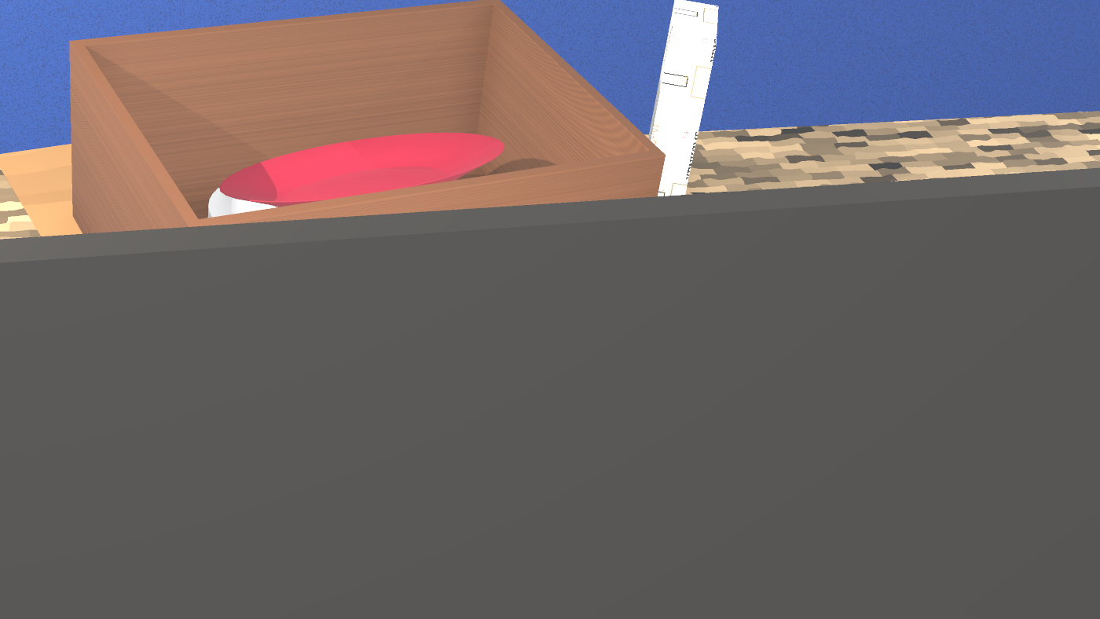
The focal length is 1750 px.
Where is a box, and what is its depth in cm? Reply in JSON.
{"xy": [683, 90], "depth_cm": 161.0}
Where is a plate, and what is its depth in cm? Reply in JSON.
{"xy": [361, 167], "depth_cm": 155.5}
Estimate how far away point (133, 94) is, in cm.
148.7
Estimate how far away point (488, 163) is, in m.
1.68
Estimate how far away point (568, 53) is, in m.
2.08
